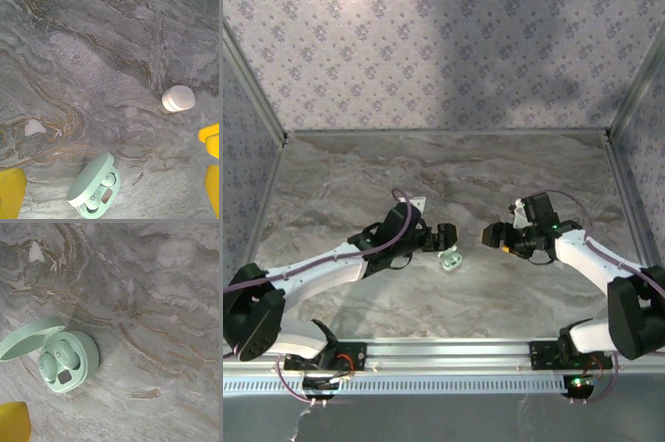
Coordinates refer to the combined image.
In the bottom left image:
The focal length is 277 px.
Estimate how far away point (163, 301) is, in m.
0.165
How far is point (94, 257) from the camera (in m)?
0.195
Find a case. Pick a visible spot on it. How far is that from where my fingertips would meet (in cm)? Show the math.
Where the fingertips would meet: pixel (134, 413), depth ≈ 9.3 cm
Case: pixel (49, 358), depth ≈ 20.7 cm
Ahead = object depth - fingertip depth = 20.7 - 9.3 = 11.4 cm
Right of the fingertips ≈ -6.2 cm
Down from the fingertips ≈ 0.2 cm
Distance = √(ahead² + right² + down²) = √(11.4² + (-6.2)² + 0.2²) = 13.0 cm
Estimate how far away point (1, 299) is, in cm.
28.1
